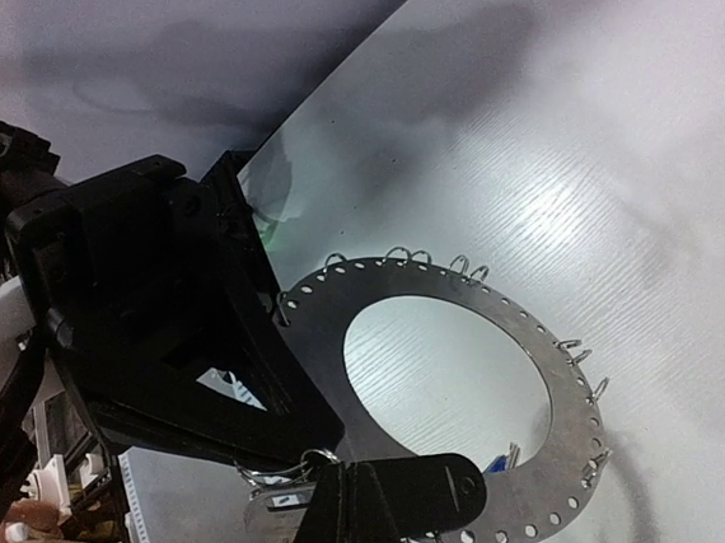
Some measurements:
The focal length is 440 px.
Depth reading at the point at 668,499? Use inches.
about 9.5 inches
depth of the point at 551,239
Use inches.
about 13.8 inches
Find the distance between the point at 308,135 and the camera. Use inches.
about 22.3 inches
